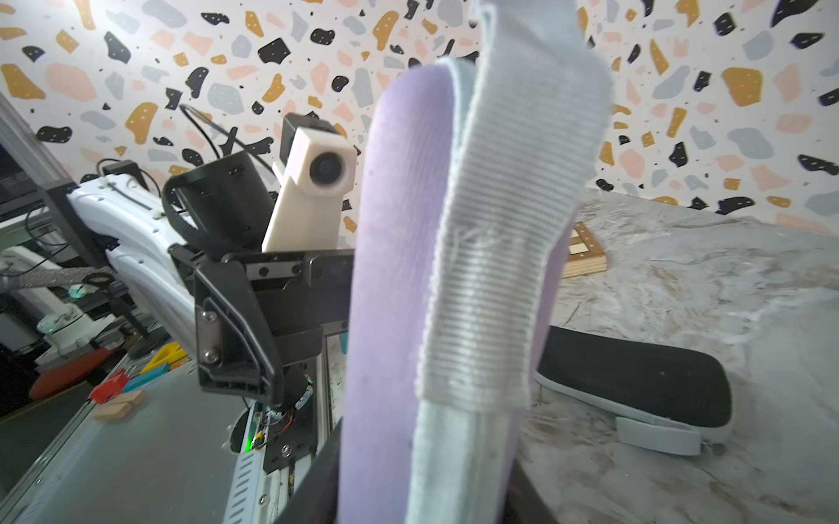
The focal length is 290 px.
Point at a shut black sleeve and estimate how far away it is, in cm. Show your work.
Pixel: (636, 380)
Edge pixels: (626, 444), (643, 342)
Apparent span = sqrt((643 - 626)^2 + (444 - 342)^2) = 103 px
Physical span ≈ 9.8 cm
Depth = focal length * physical span / apparent span = 290 * 9.8 / 103 = 27.6 cm
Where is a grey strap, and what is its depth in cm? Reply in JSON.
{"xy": [498, 227], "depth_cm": 5.1}
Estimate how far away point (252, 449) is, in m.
0.416
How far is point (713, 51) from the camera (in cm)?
45.0
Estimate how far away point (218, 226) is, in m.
0.214
